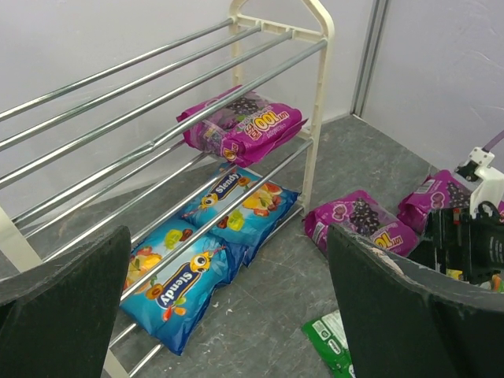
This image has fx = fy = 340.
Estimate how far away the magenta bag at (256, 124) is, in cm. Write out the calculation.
Physical size ≈ 14.3 cm
Edge pixels: (210, 153), (287, 106)
Size in the image = sqrt((287 - 210)^2 + (153 - 106)^2) = 90 px
Distance = focal length * physical size / size in the image = 340 * 14.3 / 90 = 54.0 cm
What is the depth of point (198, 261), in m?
0.558
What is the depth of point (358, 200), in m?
0.628
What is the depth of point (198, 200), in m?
0.658
